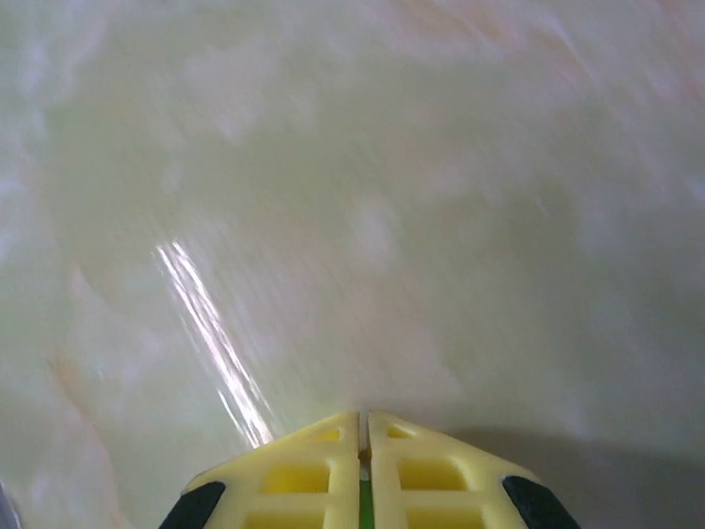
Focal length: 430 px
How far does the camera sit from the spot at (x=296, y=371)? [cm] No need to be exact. About 10 cm.
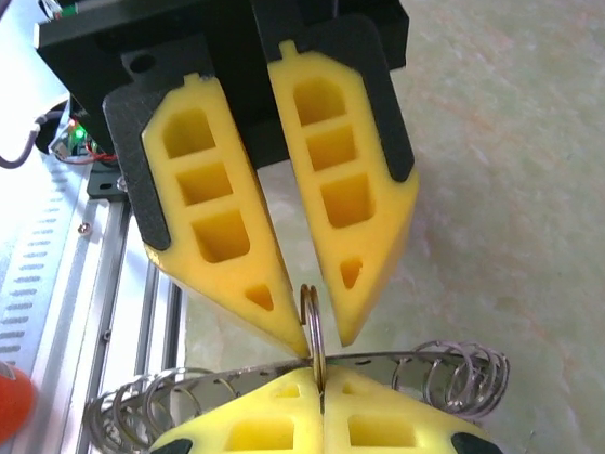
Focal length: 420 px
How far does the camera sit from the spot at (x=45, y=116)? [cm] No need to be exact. About 43 cm.
